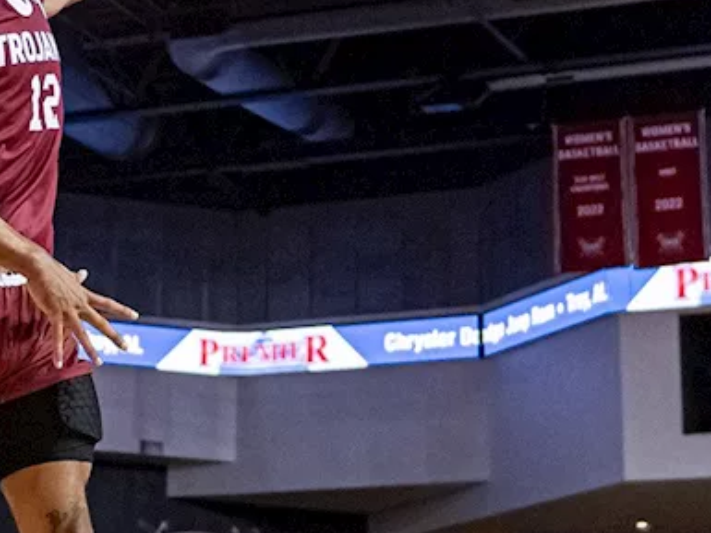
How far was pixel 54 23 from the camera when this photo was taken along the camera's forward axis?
1087 inches

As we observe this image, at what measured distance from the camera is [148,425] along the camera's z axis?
111 feet

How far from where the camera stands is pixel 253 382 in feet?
114

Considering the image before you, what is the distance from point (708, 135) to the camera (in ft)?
102

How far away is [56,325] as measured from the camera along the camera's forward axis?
5.18 meters

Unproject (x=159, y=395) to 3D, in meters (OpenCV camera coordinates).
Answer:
(-2.78, 1.85, 34.10)

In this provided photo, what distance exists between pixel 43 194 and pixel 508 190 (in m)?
29.0

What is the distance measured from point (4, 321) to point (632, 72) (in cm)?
2438

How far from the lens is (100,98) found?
30.8 metres

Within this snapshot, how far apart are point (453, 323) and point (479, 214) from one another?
1987 millimetres

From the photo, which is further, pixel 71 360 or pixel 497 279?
pixel 497 279

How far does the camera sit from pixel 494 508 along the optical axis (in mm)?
33130

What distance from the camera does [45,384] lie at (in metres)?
5.24

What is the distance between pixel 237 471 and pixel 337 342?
2.35 meters

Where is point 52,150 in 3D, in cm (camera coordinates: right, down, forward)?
(-69, -27, 543)

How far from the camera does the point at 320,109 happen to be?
32287 millimetres

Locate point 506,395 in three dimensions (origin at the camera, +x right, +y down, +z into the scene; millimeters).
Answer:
(2027, 1750, 32870)

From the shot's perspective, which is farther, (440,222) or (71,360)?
(440,222)

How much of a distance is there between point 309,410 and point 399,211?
3421mm

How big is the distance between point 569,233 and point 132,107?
18.4 ft
